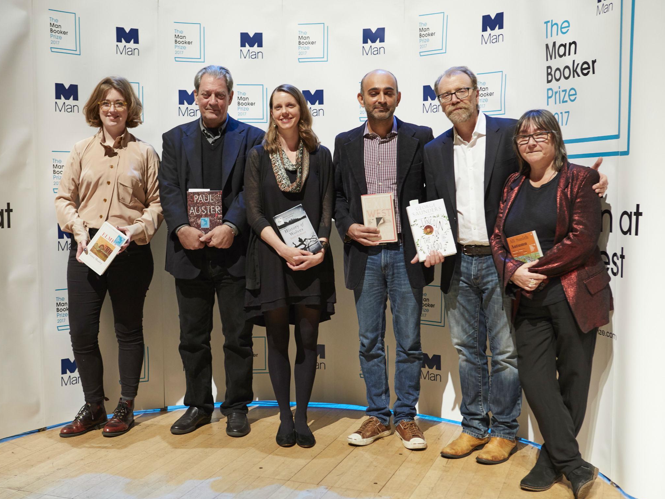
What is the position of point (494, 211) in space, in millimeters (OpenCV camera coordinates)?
(863, -201, 3022)

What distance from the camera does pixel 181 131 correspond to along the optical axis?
3.55 m

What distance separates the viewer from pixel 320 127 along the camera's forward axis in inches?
165

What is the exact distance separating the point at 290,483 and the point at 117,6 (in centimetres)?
331

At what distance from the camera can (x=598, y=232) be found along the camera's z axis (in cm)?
267

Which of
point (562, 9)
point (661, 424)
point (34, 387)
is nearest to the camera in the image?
point (661, 424)

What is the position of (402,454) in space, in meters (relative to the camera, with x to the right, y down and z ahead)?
(0.40, 1.18, 3.27)

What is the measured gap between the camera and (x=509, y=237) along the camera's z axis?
2817mm

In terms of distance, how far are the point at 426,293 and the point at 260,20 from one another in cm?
233

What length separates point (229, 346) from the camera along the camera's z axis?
3620mm

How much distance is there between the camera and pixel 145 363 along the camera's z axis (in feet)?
13.6

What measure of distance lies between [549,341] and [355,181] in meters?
1.36

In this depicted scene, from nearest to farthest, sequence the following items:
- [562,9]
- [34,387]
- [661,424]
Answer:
1. [661,424]
2. [562,9]
3. [34,387]

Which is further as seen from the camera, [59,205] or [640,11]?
[59,205]

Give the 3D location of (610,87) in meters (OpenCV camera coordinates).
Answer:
(1.41, -0.82, 2.87)

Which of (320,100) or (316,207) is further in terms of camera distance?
(320,100)

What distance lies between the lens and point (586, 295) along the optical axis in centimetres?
266

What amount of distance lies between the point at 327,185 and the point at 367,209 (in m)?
0.31

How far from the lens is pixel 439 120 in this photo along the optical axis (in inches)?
155

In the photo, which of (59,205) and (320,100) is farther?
(320,100)

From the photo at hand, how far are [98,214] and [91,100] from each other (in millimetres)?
716

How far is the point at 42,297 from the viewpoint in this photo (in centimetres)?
374

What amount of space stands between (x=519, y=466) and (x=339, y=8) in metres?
3.25
